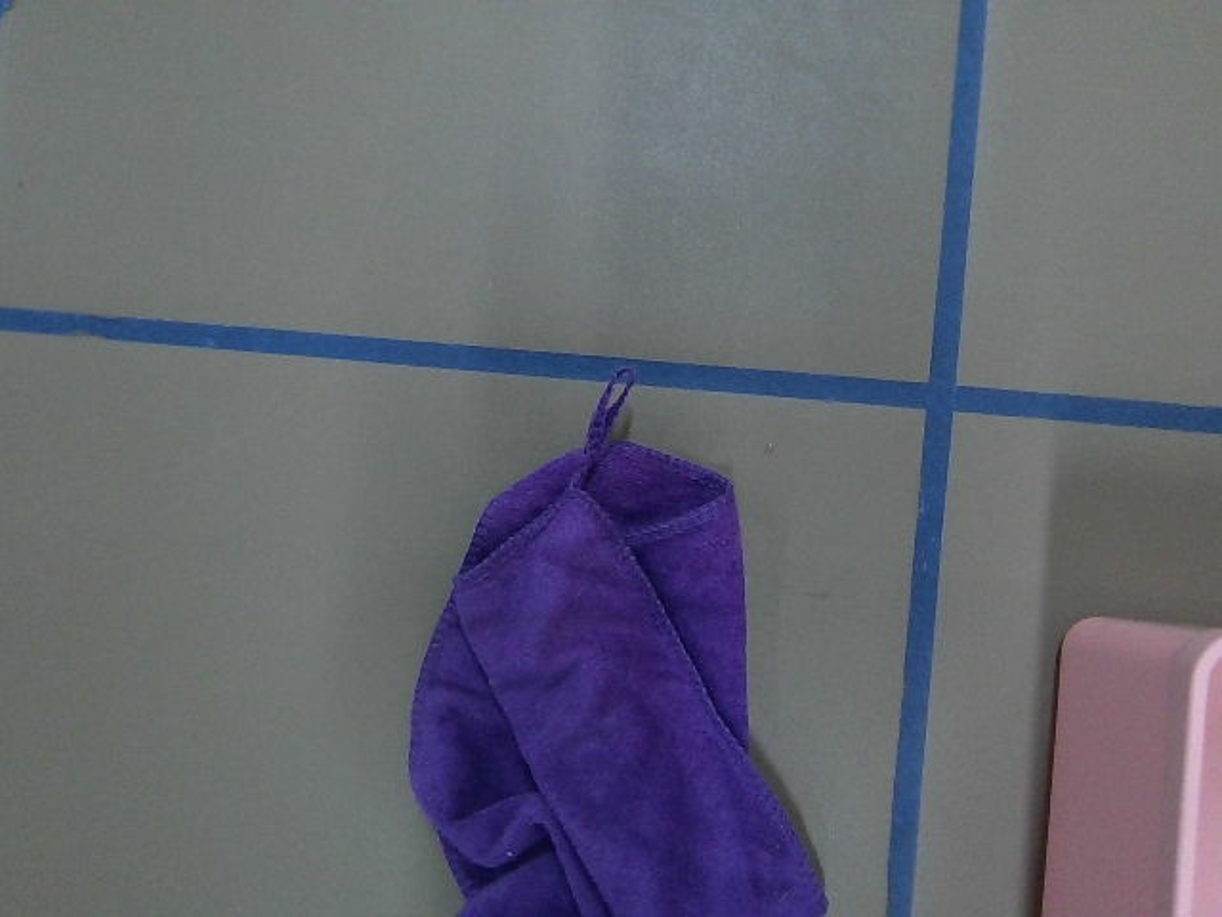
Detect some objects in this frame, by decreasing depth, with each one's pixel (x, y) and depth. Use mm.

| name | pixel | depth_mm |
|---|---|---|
| purple cloth | [579, 742] | 321 |
| pink plastic container | [1135, 828] | 251 |

